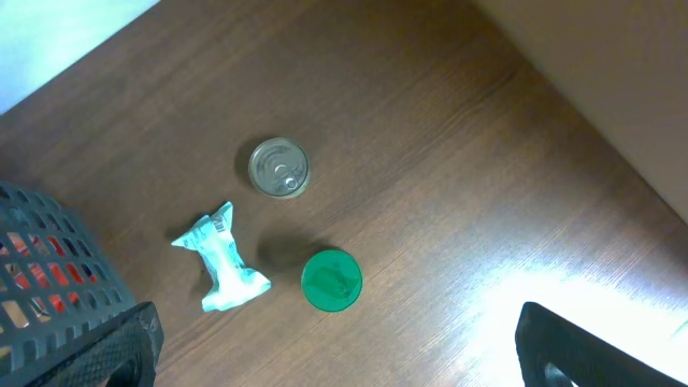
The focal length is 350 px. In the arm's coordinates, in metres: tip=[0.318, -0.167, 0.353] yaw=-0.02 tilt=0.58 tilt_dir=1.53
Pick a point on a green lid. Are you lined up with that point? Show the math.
Green lid: at (333, 277)
Going straight down, the gripper lands at: (337, 266)
Offset right in the picture ≈ -0.004 m
Offset up in the picture ≈ -0.012 m
Picture right, in the arm's axes = (cos(yaw), sin(yaw)) = (cos(-0.02), sin(-0.02)) = (1.000, -0.020)
Picture up, in the arm's axes = (-sin(yaw), cos(yaw)) = (0.020, 1.000)
Move = offset right × picture right + offset up × picture up = -0.004 × (1.000, -0.020) + (-0.012) × (0.020, 1.000) = (-0.004, -0.012) m
Goal = tip + move = (0.318, -0.167) + (-0.004, -0.012) = (0.314, -0.179) m
Length of the move = √((-0.004)² + (-0.012)²) = 0.013 m
Lined up (within 0.02 m)? 0.013 < 0.02, so yes
